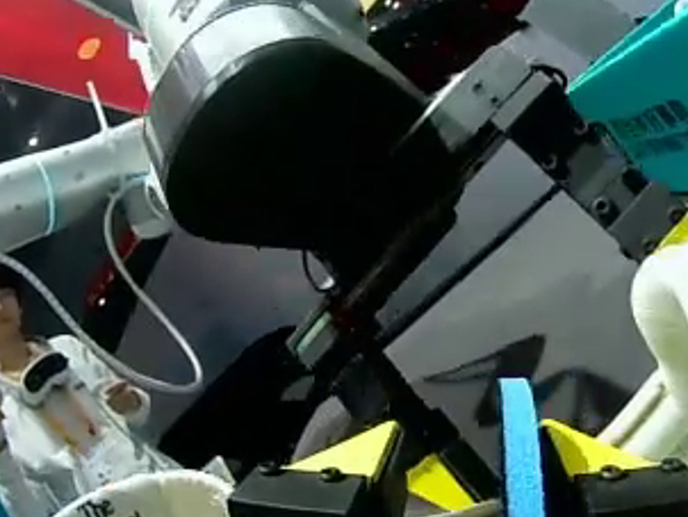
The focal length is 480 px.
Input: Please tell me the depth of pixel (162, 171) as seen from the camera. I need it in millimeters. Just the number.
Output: 118
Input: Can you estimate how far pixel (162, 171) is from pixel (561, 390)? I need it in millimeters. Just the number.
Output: 285
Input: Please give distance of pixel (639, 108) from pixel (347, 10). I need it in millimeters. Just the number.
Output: 263
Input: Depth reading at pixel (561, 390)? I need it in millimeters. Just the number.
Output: 296
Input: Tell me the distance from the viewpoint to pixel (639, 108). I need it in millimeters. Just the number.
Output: 321
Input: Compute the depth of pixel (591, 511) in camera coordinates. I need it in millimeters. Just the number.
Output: 64
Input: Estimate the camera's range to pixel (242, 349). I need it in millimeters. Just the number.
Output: 2728
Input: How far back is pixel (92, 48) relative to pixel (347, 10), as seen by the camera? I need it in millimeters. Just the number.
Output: 4961
